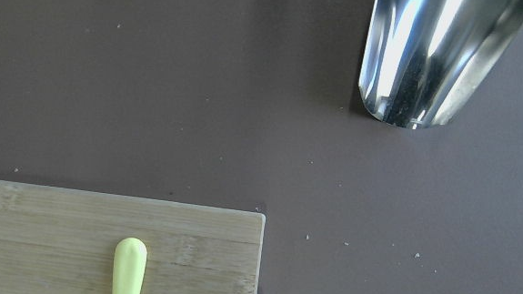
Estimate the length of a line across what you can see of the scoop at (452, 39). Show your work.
Actual size ≈ 9.1 cm
Edges: (370, 23), (503, 50)
Size in the image = √((503 - 370)² + (50 - 23)²) = 136 px
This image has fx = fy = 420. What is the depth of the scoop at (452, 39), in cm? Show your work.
Depth = focal length · actual size / size in the image = 420 · 9.1 / 136 = 28.1 cm
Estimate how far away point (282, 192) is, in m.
0.313
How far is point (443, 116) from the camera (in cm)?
29.3
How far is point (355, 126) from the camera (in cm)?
30.8
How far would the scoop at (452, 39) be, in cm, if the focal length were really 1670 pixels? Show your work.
Depth = focal length · actual size / size in the image = 1670 · 9.1 / 136 = 111.7 cm
